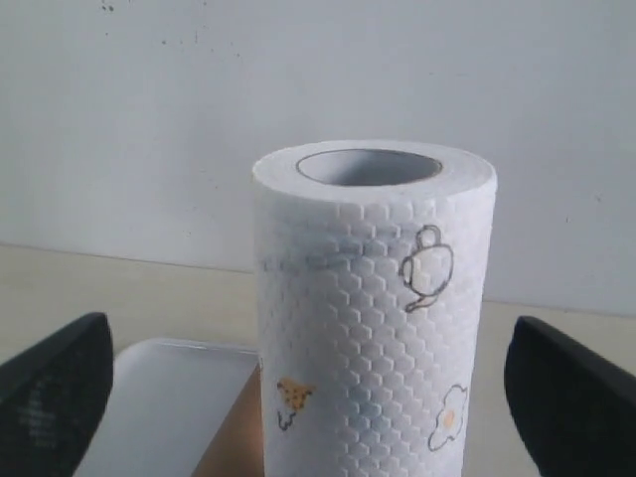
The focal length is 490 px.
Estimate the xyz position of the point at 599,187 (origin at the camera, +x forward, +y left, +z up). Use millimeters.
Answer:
(475, -272, 29)

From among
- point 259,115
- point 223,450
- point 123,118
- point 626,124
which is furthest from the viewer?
point 123,118

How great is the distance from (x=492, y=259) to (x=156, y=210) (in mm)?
418

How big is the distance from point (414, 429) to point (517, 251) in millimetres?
406

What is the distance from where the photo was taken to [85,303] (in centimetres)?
58.6

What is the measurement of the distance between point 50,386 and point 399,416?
106 millimetres

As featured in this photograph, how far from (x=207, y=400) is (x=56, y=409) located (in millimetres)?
347

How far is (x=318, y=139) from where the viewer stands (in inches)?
21.20

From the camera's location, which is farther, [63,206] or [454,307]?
[63,206]

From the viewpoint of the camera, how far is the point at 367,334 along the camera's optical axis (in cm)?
14.8

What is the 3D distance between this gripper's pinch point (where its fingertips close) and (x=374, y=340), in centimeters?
3.4

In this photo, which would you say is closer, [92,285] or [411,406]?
[411,406]

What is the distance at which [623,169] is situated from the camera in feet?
1.516

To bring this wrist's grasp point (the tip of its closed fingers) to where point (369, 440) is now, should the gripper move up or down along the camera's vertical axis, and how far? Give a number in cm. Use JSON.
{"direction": "down", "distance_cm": 4.1}

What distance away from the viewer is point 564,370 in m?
0.097

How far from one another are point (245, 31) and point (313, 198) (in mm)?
426

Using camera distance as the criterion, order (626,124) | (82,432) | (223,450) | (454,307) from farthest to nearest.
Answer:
(626,124) > (223,450) > (454,307) > (82,432)

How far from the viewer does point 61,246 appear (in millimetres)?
718

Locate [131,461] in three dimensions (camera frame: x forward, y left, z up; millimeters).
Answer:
(362, 135, -179)

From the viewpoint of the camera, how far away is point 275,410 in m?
0.181

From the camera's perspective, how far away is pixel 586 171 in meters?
0.472

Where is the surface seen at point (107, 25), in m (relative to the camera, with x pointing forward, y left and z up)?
(0.562, 0.237, 0.219)

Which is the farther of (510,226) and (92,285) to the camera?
(92,285)

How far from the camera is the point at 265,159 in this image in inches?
7.36

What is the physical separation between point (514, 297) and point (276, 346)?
443 millimetres

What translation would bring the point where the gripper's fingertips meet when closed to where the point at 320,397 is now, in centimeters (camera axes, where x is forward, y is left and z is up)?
(4.1, -0.2, -2.7)

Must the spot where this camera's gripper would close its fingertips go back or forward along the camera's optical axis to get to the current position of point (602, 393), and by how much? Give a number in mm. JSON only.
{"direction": "back", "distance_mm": 34}
